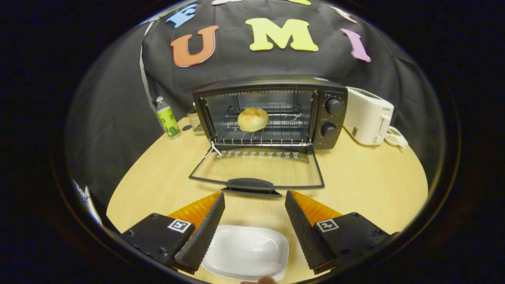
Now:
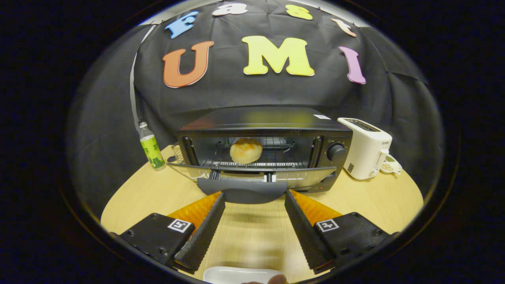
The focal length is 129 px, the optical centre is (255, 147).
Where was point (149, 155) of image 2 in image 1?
[166, 124]
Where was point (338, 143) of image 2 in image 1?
[334, 97]
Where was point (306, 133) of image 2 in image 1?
[304, 87]
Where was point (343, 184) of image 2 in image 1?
[347, 146]
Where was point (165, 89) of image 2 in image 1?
[176, 69]
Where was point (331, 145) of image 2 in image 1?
[328, 99]
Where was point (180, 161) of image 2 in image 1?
[196, 126]
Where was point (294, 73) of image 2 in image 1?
[298, 49]
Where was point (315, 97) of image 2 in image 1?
[320, 69]
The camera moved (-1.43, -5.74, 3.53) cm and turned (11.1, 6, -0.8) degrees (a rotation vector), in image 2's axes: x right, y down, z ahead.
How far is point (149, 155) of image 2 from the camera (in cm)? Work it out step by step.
In image 1: (166, 124)
Lens distortion: too large to triangulate
Depth ≈ 34.1 cm
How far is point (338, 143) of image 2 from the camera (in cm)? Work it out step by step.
In image 1: (334, 97)
Lens distortion: too large to triangulate
Depth ≈ 19.2 cm
